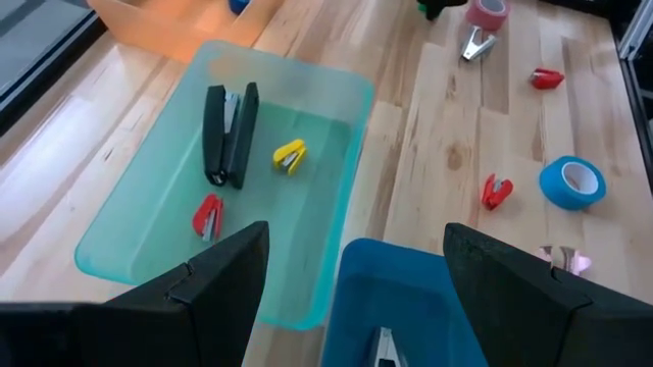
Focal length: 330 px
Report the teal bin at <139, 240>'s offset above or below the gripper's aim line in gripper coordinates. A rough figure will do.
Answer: Down: 10 cm.
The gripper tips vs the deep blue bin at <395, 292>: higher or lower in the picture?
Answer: Higher.
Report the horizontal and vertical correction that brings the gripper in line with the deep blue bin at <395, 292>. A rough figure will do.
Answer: Right: 5 cm, then down: 15 cm.
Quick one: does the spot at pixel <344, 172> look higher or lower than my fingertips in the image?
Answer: Higher.
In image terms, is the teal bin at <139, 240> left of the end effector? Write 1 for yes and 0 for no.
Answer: 1
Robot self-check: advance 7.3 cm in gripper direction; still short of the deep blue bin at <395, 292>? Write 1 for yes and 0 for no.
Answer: 1
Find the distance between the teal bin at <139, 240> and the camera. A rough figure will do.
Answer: 31 cm.
